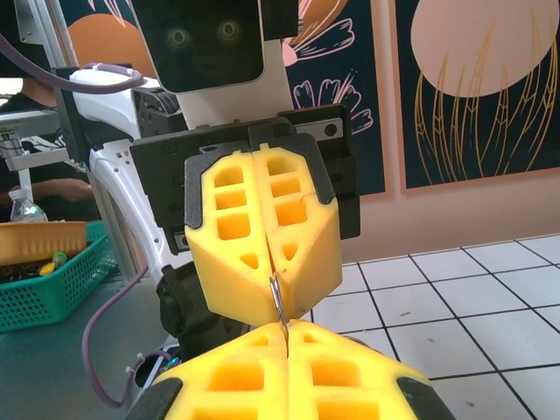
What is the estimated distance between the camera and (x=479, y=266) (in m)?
0.59

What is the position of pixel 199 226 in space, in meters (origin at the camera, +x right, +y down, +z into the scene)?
(-0.026, 0.004, 0.111)

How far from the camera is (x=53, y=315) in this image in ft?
2.03

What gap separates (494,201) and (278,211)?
74.5cm

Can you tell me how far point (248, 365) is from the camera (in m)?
0.07

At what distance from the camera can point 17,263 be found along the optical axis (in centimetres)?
61.4

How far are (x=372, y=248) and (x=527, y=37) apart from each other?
481mm

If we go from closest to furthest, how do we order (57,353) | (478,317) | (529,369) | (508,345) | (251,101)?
(251,101) → (529,369) → (508,345) → (478,317) → (57,353)

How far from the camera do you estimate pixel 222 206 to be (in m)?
0.12

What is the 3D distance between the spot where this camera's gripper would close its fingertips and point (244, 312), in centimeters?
1.8

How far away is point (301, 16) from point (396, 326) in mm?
547

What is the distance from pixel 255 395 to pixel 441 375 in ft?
1.34

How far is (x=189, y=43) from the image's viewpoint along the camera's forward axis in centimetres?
12.6

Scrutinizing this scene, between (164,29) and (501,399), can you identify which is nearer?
(164,29)

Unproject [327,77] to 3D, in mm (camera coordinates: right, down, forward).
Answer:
(91, -258, 652)

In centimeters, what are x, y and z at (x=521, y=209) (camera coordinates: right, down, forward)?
(50.2, -0.8, 71.2)

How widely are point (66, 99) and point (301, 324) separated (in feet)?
1.46

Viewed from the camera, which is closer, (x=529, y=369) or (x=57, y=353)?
(x=529, y=369)

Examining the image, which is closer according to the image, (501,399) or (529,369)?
(501,399)

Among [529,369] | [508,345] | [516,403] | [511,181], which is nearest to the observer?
[516,403]

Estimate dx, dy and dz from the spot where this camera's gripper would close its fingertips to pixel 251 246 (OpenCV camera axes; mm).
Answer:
(-11, -25, 11)

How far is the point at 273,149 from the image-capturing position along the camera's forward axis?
13.4 centimetres

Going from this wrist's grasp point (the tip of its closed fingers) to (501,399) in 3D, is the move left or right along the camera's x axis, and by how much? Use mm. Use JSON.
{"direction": "right", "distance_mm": 225}

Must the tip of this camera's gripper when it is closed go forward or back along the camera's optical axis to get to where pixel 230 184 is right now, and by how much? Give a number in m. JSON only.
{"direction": "forward", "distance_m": 0.037}

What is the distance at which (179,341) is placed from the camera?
0.43 meters

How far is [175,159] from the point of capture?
0.15 meters

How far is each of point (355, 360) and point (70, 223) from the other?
76.3 centimetres
